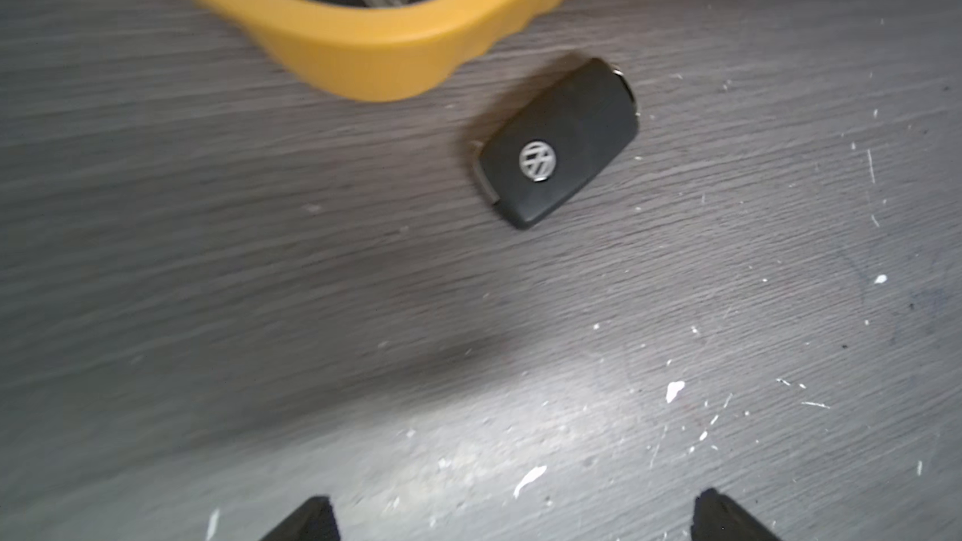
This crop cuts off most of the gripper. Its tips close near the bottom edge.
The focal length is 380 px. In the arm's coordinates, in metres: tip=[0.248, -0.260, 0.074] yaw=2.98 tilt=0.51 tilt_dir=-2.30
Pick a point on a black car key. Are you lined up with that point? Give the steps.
Black car key: at (571, 130)
Where the gripper would land: (467, 434)
Offset right in the image ≈ 0.033 m
Offset up in the image ≈ 0.106 m
Image right, in the arm's axes = (cos(yaw), sin(yaw)) = (cos(2.98), sin(2.98)) = (-0.987, 0.161)
Image up, in the arm's axes = (-sin(yaw), cos(yaw)) = (-0.161, -0.987)
Move = offset right * image right + offset up * image up = 0.033 * (-0.987, 0.161) + 0.106 * (-0.161, -0.987) = (-0.050, -0.099) m
Goal = tip + move = (0.248, -0.260) + (-0.050, -0.099) = (0.198, -0.359) m
Distance to move = sqrt((-0.050)^2 + (-0.099)^2) = 0.111 m
Lined up (within 0.02 m)? 0.111 >= 0.02, so no
